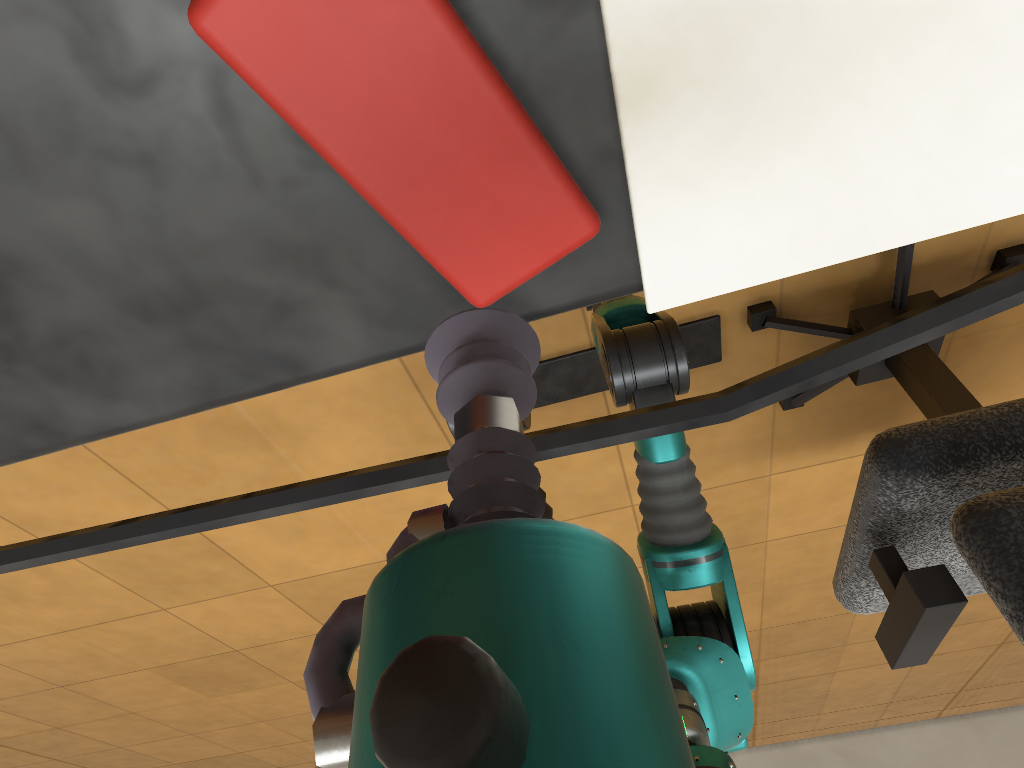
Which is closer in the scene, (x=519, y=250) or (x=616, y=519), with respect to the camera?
(x=519, y=250)

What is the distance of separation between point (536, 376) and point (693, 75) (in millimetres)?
1118

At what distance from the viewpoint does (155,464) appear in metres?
1.42

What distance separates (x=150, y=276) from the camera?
219 mm

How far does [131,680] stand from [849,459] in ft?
9.15

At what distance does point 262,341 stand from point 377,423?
1.16 metres

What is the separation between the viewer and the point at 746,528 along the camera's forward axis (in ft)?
6.15

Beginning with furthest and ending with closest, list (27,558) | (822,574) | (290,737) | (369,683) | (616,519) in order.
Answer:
(290,737), (822,574), (616,519), (27,558), (369,683)

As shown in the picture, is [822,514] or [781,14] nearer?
[781,14]

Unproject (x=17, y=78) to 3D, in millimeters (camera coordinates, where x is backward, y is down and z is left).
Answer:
(-170, -90, 145)

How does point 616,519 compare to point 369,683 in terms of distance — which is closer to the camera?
point 369,683

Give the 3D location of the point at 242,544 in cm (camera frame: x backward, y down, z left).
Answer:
(-170.8, 47.4, 79.5)

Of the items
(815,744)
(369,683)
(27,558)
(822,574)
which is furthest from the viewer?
(815,744)

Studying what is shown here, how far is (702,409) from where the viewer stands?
28.6cm

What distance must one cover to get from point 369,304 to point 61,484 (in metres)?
1.64

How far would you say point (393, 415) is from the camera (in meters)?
1.37

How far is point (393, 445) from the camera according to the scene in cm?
144.4

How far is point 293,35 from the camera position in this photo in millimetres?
157

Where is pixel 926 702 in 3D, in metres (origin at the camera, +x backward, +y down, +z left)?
(-3.560, 1.959, -2.549)

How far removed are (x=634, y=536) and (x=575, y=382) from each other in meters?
0.77

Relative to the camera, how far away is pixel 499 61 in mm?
177

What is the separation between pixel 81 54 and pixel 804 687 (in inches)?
151.66

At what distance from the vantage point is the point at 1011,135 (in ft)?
0.67
